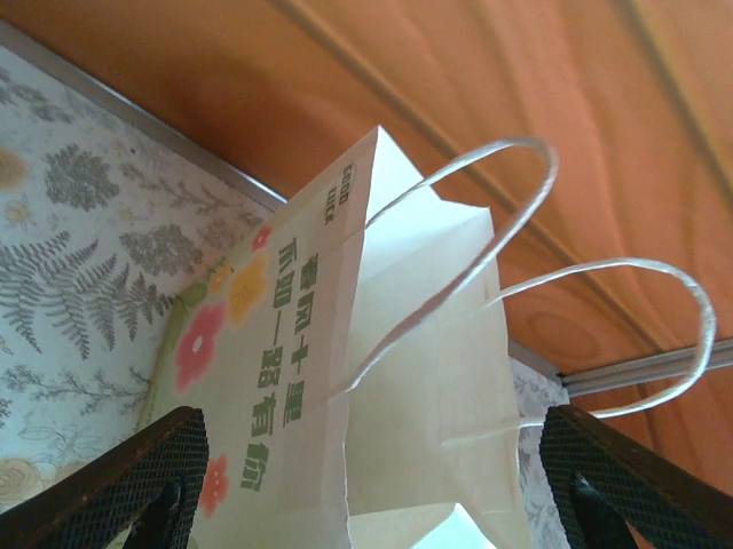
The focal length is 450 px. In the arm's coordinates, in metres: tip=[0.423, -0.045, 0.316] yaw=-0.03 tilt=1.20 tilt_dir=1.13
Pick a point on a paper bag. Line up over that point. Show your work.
Paper bag: at (266, 337)
Going straight down, the gripper lands at: (33, 512)
Gap right in the image ~ 0.046 m
Gap up in the image ~ 0.077 m
Image right, in the arm's axes = (cos(yaw), sin(yaw)) = (cos(-0.03), sin(-0.03)) = (1.000, -0.030)
Image up, in the arm's axes = (-sin(yaw), cos(yaw)) = (0.030, 1.000)
Move = gap right * image right + gap up * image up = 0.046 * (1.000, -0.030) + 0.077 * (0.030, 1.000) = (0.048, 0.076) m
Goal = tip + move = (0.423, -0.045) + (0.048, 0.076) = (0.471, 0.031) m
Length of the move = sqrt(0.048**2 + 0.076**2) = 0.090 m
Lined up already (within 0.02 m)? 0.090 >= 0.02, so no
